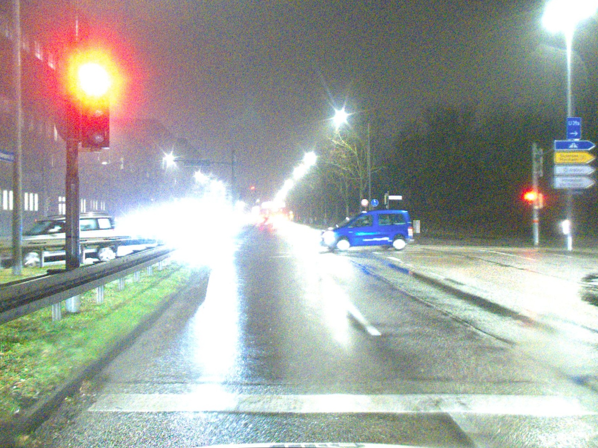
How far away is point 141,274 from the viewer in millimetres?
12154

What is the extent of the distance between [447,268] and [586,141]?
12047 millimetres

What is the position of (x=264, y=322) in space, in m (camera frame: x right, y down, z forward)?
(-0.53, 1.43, 9.16)

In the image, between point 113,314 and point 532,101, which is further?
point 532,101

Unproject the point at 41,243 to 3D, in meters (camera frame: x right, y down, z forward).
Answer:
(-6.64, 0.47, 15.43)

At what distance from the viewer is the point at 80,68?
8604mm

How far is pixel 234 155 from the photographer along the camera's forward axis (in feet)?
148

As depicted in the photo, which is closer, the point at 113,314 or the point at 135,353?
the point at 135,353

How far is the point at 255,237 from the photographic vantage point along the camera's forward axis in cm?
4230

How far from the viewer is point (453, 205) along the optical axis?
205ft

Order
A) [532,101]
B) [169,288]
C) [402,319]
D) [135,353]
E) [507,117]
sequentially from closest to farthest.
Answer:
[135,353] → [402,319] → [169,288] → [532,101] → [507,117]

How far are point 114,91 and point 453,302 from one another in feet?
22.9

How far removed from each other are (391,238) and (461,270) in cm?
960

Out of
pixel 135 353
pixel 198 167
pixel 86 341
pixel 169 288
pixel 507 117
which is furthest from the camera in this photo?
pixel 507 117

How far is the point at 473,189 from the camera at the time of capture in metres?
63.3

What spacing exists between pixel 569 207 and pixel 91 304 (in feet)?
160

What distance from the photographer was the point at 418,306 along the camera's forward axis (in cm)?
1075

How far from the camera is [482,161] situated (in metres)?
53.9

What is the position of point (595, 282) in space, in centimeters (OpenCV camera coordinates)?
(735, 139, 1512)

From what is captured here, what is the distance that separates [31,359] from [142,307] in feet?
11.5

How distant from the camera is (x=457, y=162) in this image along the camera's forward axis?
211 feet

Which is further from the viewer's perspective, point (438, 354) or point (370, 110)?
point (370, 110)

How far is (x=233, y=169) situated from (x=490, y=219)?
22.6 m
